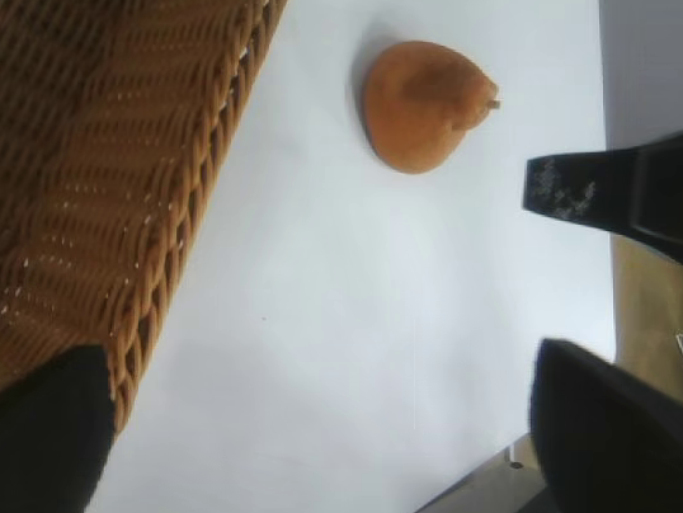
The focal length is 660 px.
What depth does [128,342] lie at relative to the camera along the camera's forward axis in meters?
0.217

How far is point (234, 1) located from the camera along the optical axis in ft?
0.836

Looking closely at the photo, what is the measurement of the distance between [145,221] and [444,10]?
328 mm

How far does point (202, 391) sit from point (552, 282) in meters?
0.375

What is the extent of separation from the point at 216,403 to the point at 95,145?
6.32 inches

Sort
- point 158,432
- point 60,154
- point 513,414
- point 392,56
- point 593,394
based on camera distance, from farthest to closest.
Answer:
point 513,414
point 392,56
point 158,432
point 60,154
point 593,394

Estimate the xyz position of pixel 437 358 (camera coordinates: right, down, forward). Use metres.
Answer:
(0.072, 0.077, 0.496)

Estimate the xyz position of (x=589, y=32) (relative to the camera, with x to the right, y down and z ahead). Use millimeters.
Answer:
(235, -213, 629)

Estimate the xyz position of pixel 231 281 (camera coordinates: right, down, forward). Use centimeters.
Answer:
(-6.1, 1.4, 36.2)

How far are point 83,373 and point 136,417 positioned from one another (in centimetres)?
23.3

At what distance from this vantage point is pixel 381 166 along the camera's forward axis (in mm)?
440

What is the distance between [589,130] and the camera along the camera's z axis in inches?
25.19

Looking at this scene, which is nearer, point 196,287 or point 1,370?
point 1,370

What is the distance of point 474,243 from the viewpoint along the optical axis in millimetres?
519

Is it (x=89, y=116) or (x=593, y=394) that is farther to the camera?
(x=89, y=116)

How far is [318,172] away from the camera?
1.319ft

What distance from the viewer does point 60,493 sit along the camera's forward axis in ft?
0.333

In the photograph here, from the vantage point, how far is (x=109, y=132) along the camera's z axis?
0.264m

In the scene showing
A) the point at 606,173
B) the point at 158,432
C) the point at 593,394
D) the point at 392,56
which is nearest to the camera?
the point at 593,394

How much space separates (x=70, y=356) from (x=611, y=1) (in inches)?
27.22

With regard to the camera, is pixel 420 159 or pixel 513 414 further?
pixel 513 414

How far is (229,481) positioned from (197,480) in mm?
21

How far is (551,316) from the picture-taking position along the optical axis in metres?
0.612
